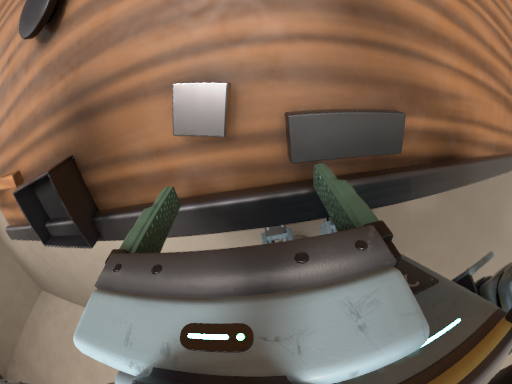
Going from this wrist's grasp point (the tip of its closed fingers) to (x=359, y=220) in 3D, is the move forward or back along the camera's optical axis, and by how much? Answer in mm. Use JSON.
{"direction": "back", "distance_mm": 68}

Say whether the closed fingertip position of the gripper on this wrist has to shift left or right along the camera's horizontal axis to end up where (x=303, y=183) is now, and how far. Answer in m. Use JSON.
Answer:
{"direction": "right", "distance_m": 0.062}

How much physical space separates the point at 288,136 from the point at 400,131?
13.3 centimetres

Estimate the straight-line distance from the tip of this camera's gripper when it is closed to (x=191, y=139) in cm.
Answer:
8.8

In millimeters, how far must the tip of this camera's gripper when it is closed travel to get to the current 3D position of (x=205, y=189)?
90

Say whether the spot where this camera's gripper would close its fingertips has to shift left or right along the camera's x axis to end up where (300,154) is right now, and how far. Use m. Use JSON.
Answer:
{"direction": "right", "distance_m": 0.054}

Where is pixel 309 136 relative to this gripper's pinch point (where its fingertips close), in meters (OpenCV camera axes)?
(0.061, -0.048, 0.026)

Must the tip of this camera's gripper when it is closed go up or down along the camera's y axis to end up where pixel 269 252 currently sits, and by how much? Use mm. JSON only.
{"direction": "down", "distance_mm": 25}

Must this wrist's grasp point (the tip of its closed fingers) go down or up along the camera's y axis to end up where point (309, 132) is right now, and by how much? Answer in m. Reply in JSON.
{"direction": "up", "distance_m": 0.052}

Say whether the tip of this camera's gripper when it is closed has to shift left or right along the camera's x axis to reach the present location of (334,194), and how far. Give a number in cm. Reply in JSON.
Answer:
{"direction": "right", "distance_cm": 5.5}

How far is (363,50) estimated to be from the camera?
146mm

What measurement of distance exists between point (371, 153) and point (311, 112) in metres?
0.083

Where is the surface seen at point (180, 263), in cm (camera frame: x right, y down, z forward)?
(-2.6, 2.5, 6.2)

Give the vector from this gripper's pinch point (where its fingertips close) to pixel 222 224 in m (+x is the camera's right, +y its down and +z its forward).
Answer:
(-0.029, 0.042, 0.071)

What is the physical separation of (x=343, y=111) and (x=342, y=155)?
46 mm

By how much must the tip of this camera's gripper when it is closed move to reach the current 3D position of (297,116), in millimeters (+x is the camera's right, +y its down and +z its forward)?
(48, -64, 16)

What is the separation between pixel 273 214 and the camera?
0.715ft

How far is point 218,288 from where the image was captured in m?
0.052

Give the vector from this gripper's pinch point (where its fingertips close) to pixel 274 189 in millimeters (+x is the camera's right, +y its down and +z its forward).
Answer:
(30, 2, 58)

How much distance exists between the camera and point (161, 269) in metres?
0.060
